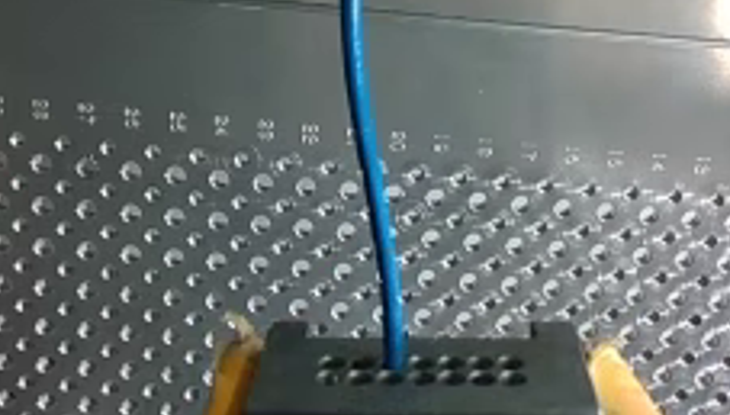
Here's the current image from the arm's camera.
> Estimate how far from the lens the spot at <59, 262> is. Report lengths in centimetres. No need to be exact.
46 cm
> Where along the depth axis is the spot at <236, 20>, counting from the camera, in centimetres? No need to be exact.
43 cm
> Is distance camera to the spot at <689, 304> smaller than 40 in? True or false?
true
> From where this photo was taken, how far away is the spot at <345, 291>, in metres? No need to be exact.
0.46 m
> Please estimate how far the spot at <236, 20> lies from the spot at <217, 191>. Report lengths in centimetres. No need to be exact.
8 cm
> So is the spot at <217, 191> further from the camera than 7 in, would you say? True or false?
true
